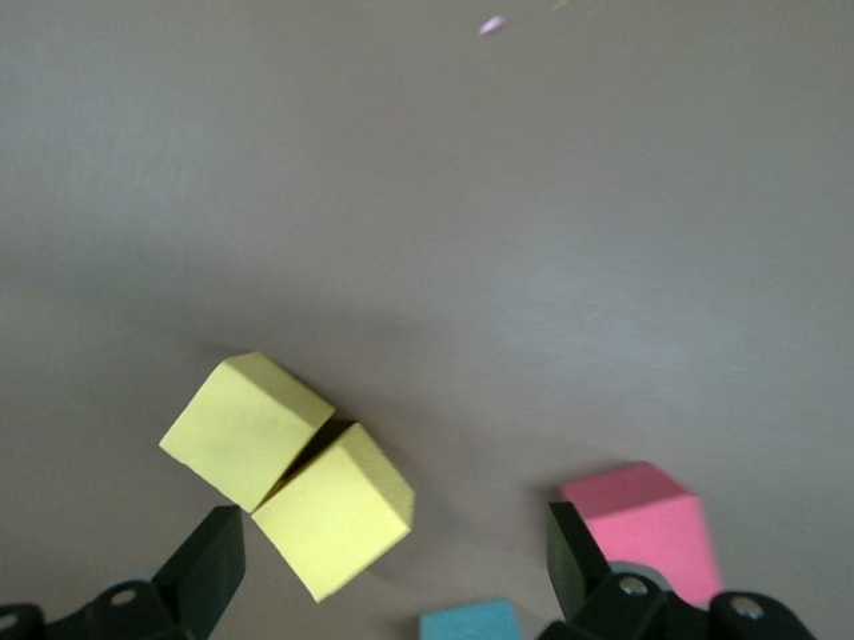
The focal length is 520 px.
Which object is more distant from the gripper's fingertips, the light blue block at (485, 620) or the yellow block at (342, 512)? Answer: the light blue block
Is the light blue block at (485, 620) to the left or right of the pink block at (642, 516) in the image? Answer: left
